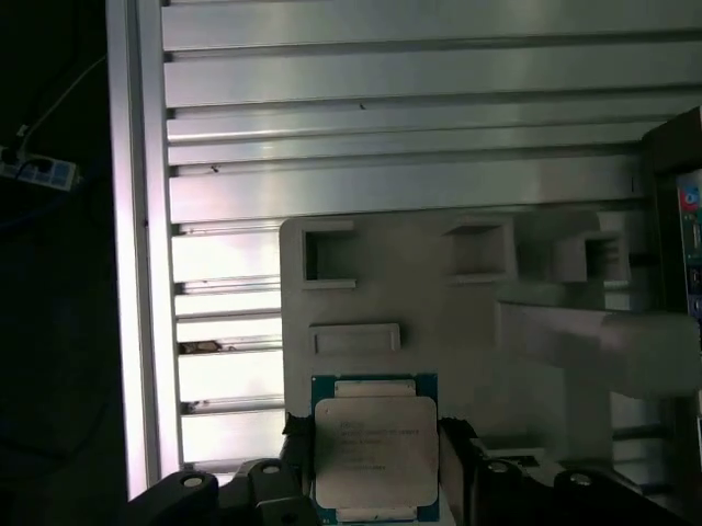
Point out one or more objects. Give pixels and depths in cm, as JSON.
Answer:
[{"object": "cpu", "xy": [375, 452], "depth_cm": 14.9}, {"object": "grey plastic tray", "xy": [439, 308], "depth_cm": 28.8}]

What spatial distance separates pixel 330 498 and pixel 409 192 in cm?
20.3

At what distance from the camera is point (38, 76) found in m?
1.10

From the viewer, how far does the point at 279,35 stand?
300 mm

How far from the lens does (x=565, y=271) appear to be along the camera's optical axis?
27.0cm

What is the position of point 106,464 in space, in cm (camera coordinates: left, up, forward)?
(60.6, -48.8, 107.5)

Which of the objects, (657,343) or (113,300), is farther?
(113,300)

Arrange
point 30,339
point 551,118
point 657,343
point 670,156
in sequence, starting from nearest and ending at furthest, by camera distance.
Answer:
point 657,343
point 670,156
point 551,118
point 30,339

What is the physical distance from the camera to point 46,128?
1.09 m

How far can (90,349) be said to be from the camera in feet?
3.53

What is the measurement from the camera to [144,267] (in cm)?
29.2

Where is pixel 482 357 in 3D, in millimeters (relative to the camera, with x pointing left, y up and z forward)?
(-88, -59, 288)

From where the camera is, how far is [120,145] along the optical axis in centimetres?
29.2

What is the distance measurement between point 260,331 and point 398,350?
0.09m

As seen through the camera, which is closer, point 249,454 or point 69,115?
point 249,454

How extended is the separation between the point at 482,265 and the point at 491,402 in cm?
9.1

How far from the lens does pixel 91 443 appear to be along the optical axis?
1.07 meters

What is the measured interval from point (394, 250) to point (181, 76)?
188 mm
